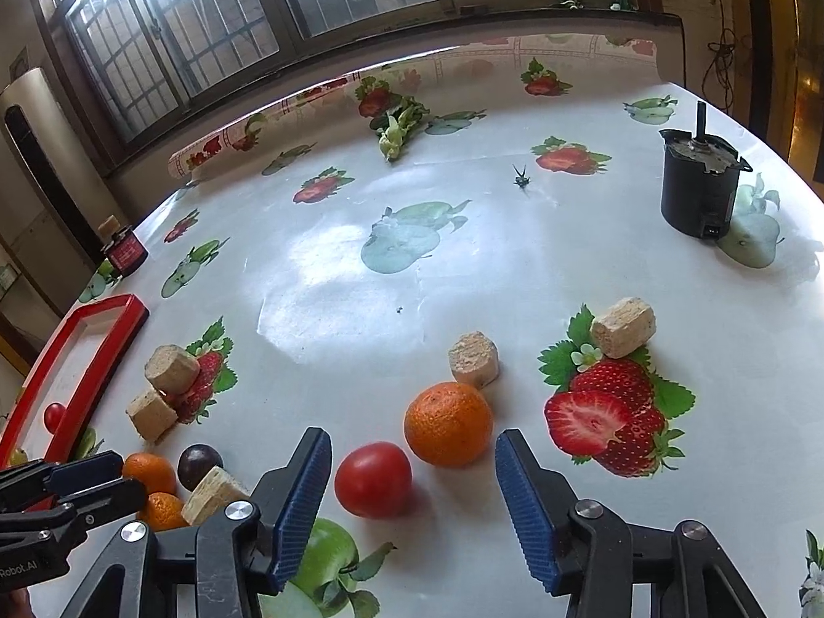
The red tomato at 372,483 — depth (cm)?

It's about 14.0 centimetres away.

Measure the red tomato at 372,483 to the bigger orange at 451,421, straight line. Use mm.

Estimated: 39 millimetres.

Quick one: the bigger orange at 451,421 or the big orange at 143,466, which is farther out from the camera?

Looks like the big orange.

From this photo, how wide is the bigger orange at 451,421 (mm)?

Somewhere near 36 millimetres.

